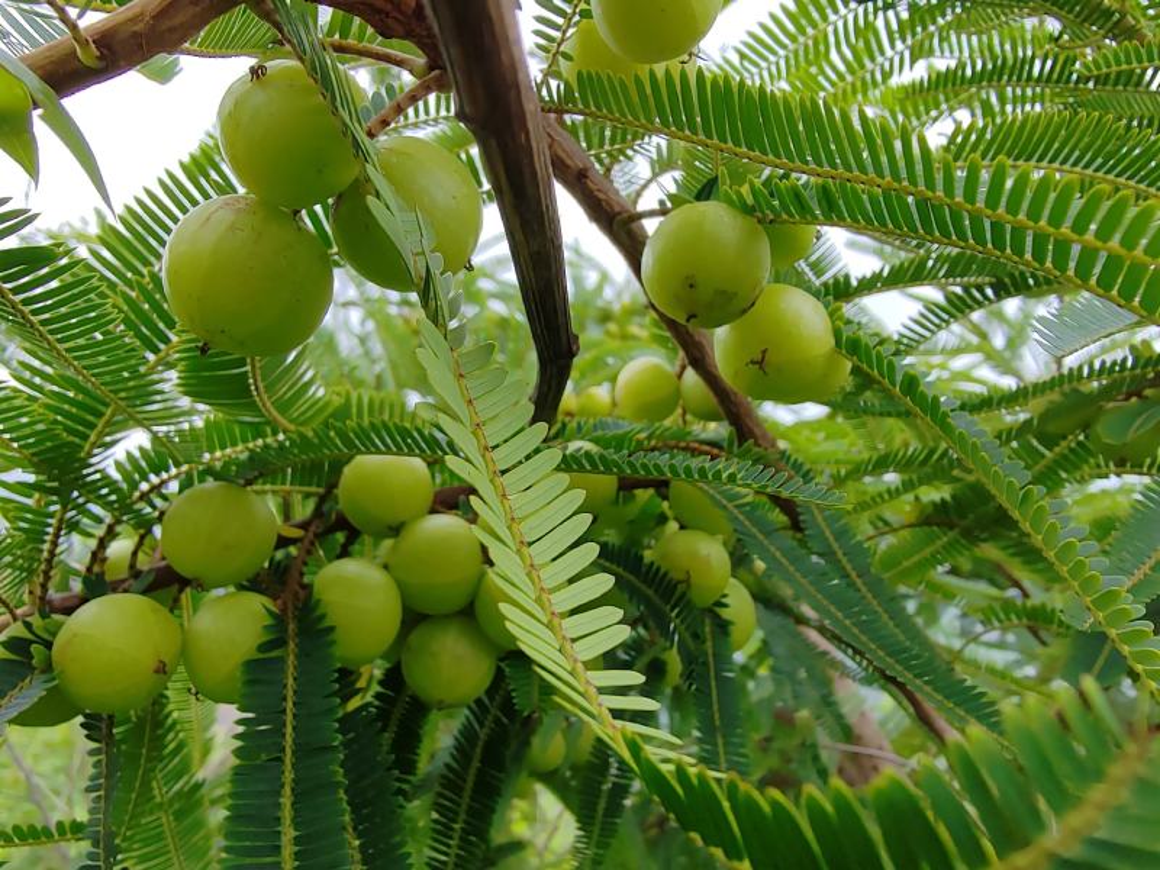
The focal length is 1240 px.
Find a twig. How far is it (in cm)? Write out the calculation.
Location: (406, 102)
Endpoints: (367, 132), (445, 73)
Size in pixels = √((445 − 367)² + (132 − 73)²) = 98 px
Actual size ≈ 1.8 cm
Distance = focal length × actual size ÷ size in pixels = 1240 × 1.8 ÷ 98 = 22.8 cm
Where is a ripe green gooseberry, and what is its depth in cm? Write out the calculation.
Location: (247, 277)
Endpoints: (173, 234), (322, 319)
Size in pixels = √((322 − 173)² + (319 − 234)²) = 172 px
Actual size ≈ 3.3 cm
Distance = focal length × actual size ÷ size in pixels = 1240 × 3.3 ÷ 172 = 23.8 cm
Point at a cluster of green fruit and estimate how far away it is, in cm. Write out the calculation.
Location: (264, 238)
Endpoints: (168, 299), (432, 142)
Size in pixels = √((432 − 168)² + (299 − 142)²) = 307 px
Actual size ≈ 5.7 cm
Distance = focal length × actual size ÷ size in pixels = 1240 × 5.7 ÷ 307 = 23.0 cm
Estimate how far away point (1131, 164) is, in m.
0.289
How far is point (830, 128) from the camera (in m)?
0.240
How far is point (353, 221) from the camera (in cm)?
23.0
